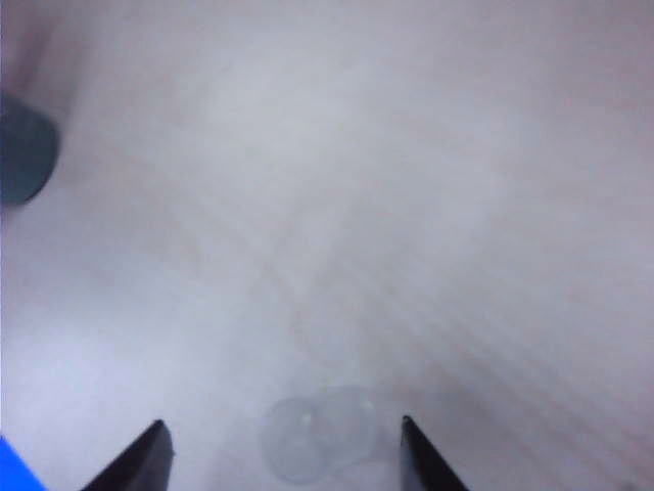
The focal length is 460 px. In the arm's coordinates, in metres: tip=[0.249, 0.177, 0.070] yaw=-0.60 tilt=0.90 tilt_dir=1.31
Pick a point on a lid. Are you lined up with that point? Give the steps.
Lid: at (319, 439)
Where the gripper would land if it went straight down: (361, 412)
Gap right in the image ~ -0.014 m
Gap up in the image ~ -0.008 m
Image right, in the arm's axes = (cos(yaw), sin(yaw)) = (cos(-0.60), sin(-0.60)) = (0.825, -0.565)
Image up, in the arm's axes = (-sin(yaw), cos(yaw)) = (0.565, 0.825)
Move = gap right * image right + gap up * image up = -0.014 * (0.825, -0.565) + (-0.008) * (0.565, 0.825) = (-0.016, 0.001) m
New position = tip + move = (0.249, 0.177) + (-0.016, 0.001) = (0.233, 0.178) m
Distance to move = sqrt((-0.016)**2 + 0.001**2) = 0.016 m
Lined up (within 0.02 m)? 0.016 < 0.02, so yes
